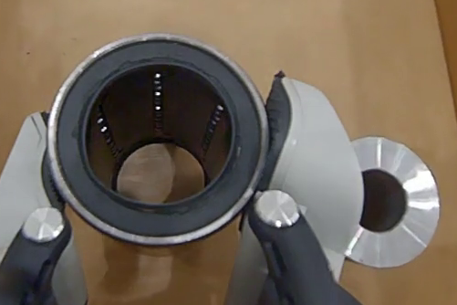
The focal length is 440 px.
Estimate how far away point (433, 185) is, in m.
0.13
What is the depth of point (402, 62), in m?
0.19
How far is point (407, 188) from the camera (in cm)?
12.8
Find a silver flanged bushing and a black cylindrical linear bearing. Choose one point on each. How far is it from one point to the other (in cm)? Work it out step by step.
Silver flanged bushing: pixel (412, 198), depth: about 12.7 cm
Black cylindrical linear bearing: pixel (81, 190), depth: about 10.0 cm
Difference in the image plane: about 9.2 cm
Depth difference = 12.7 - 10.0 = 2.7 cm
Distance = sqrt(difference in the image plane^2 + depth difference^2) = sqrt(9.2^2 + 2.7^2) = 9.6 cm
